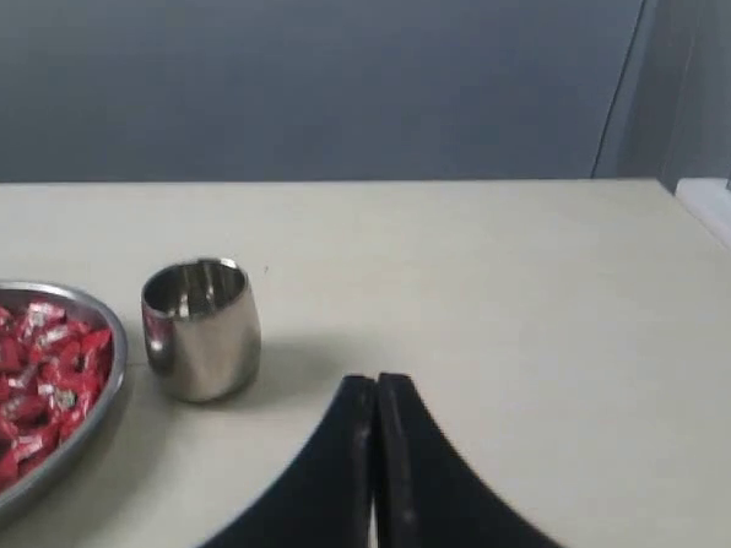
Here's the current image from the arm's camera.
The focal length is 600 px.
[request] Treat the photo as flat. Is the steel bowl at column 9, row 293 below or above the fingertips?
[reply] above
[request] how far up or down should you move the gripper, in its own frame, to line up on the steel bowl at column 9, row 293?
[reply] 11.4 cm down
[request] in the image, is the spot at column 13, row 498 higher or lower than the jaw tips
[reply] lower
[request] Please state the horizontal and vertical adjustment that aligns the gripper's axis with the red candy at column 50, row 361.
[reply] 21.5 cm to the left, then 13.4 cm down
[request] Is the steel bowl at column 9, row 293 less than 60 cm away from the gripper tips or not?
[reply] yes
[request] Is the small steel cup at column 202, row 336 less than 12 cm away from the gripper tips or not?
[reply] no
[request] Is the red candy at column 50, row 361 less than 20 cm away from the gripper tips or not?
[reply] no
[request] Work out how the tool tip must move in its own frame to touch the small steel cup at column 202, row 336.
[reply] 10.4 cm to the left, then 10.2 cm down, then 22.7 cm forward
